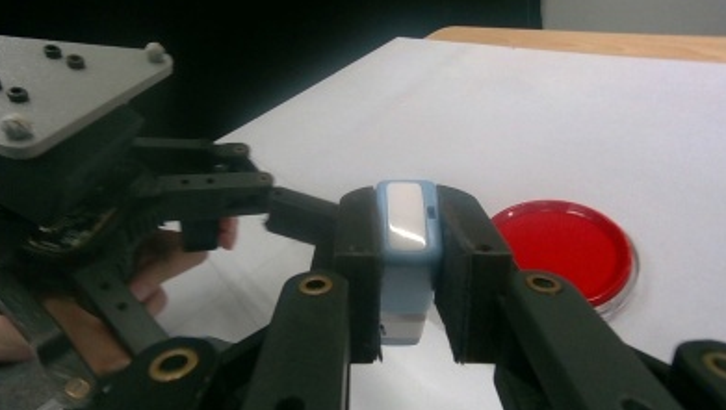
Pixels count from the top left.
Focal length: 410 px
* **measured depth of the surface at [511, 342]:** 7.1 centimetres.
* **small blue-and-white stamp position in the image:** [405, 258]
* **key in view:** False.
